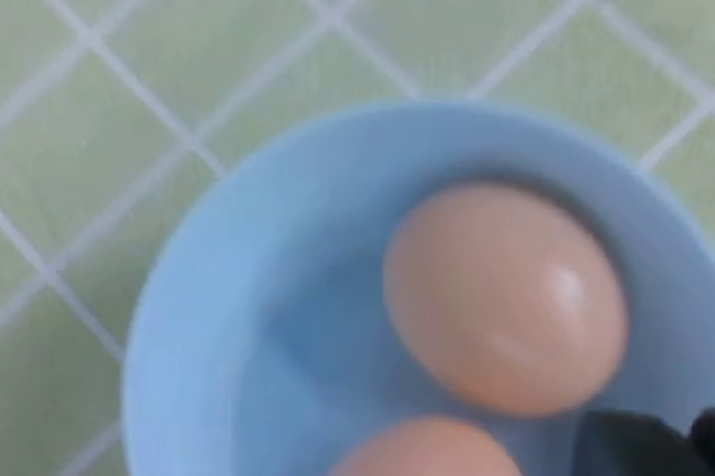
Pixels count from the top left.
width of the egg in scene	2.1in
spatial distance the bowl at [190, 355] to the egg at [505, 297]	2.8in
